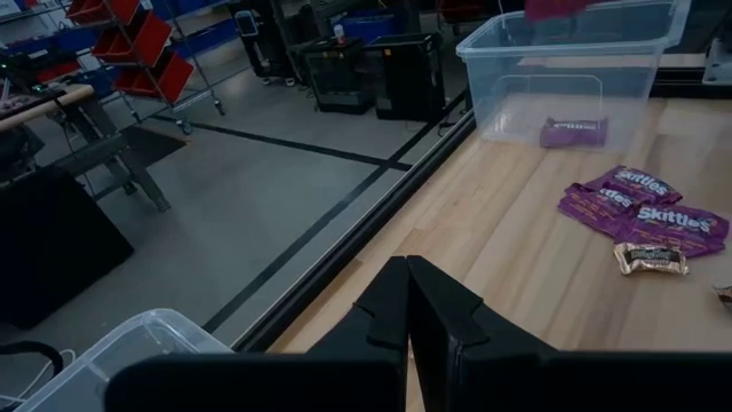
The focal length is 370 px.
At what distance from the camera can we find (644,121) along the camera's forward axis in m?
0.529

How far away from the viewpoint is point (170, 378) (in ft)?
0.117

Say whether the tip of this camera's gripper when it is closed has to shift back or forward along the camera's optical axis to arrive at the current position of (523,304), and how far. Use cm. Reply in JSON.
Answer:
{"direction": "forward", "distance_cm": 23.8}

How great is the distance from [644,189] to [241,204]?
2171 millimetres

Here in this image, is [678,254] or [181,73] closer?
[678,254]

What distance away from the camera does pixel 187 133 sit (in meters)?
3.545

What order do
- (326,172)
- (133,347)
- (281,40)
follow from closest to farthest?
(133,347) < (326,172) < (281,40)

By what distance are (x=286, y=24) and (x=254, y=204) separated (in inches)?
82.60

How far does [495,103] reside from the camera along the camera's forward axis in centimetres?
54.3

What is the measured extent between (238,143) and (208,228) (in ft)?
3.675

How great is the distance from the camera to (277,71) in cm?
390.5

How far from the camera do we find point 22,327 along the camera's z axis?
1793 mm

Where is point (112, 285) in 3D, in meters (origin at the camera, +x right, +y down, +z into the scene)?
(-1.348, 0.403, 1.933)

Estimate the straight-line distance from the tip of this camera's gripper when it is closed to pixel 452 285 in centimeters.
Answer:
2.7

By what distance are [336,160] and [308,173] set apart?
0.677ft

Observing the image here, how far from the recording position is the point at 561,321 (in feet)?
1.069

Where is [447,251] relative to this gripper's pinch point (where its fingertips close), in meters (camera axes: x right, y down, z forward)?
(0.081, 0.029, 0.315)

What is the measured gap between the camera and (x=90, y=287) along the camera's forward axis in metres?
1.968

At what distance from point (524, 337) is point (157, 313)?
24.6cm

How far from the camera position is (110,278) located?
1.994m

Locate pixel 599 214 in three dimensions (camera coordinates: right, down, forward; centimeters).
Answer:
(25.4, 0.6, 40.3)

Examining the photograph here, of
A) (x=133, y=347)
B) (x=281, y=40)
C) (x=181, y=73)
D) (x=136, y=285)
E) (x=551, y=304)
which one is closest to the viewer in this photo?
(x=133, y=347)

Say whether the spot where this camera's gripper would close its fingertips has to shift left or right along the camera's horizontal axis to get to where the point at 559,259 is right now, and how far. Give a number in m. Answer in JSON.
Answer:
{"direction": "right", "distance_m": 0.187}

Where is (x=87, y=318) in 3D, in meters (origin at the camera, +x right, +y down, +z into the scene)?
(-1.361, 0.531, 1.774)

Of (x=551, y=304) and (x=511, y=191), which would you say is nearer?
(x=551, y=304)

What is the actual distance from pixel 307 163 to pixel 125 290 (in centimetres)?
127.3

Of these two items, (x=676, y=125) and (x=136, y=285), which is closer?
(x=676, y=125)
